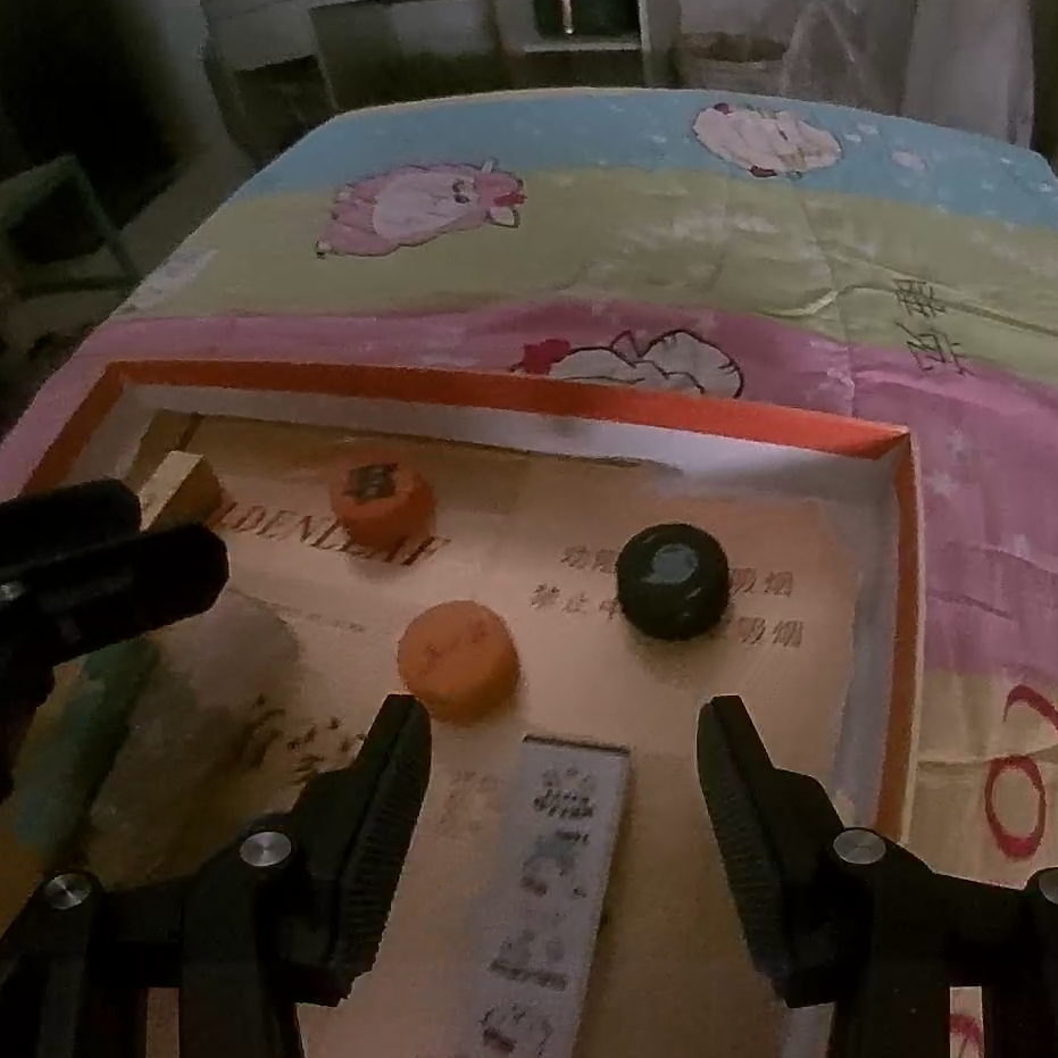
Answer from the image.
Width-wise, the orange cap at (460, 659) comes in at thirty millimetres.
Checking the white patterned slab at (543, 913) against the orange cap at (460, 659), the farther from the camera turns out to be the orange cap.
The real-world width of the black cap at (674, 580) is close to twenty-nine millimetres.
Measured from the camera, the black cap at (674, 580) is one hundred seventy-six millimetres away.
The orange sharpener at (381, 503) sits two hundred four millimetres from the camera.
